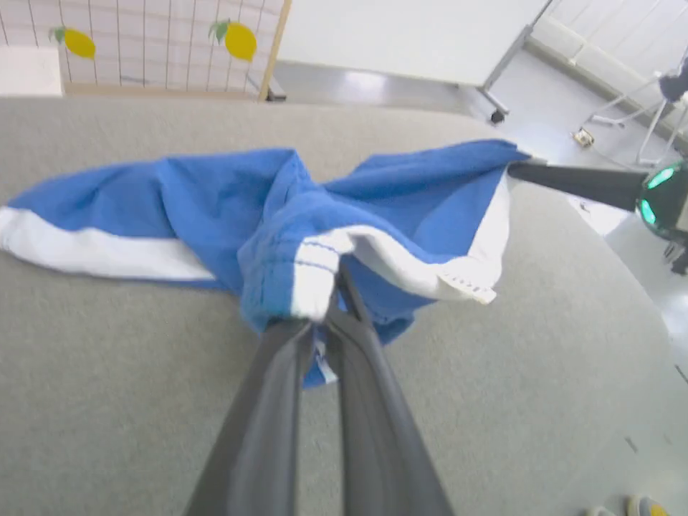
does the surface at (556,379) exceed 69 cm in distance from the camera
Nope
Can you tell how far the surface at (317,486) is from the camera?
Roughly 20.9 cm
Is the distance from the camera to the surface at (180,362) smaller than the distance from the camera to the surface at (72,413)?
Nope
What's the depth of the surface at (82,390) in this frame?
Roughly 17.4 cm
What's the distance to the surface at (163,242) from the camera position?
Roughly 23.0 cm
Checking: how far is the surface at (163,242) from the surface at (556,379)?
Roughly 37.2 cm
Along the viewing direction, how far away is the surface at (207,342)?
Roughly 21.7 cm
